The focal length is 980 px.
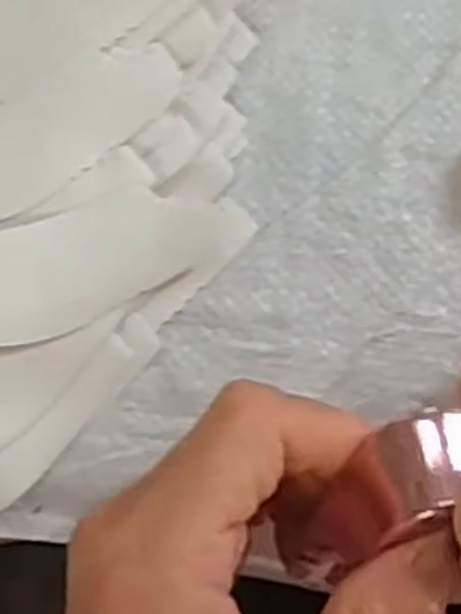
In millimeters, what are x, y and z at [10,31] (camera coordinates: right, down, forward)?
(-63, -79, 271)

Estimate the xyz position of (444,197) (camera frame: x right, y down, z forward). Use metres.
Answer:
(0.063, -0.032, 0.290)

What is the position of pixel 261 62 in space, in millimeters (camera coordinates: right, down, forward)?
(9, -75, 293)

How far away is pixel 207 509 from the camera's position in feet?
0.622

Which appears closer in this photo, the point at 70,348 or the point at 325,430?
the point at 325,430

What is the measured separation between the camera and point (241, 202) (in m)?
0.285

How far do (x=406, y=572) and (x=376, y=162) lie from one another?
0.449 feet

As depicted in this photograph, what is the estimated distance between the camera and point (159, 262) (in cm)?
27.1

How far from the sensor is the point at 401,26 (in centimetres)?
29.9

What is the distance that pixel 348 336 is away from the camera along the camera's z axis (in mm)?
279

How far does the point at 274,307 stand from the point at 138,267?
0.041m

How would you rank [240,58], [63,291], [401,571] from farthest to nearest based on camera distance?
1. [240,58]
2. [63,291]
3. [401,571]

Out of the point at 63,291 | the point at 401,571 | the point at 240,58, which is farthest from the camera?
the point at 240,58

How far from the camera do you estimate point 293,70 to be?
0.965 feet

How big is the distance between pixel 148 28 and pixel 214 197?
52mm

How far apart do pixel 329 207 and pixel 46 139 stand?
0.084 m

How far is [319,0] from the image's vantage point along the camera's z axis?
0.299 m

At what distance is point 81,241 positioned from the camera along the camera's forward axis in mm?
262

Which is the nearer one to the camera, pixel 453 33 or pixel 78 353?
pixel 78 353

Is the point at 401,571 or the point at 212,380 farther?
the point at 212,380

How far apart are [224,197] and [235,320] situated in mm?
37

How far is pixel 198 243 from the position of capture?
10.89 inches

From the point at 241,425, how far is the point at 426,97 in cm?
14.6
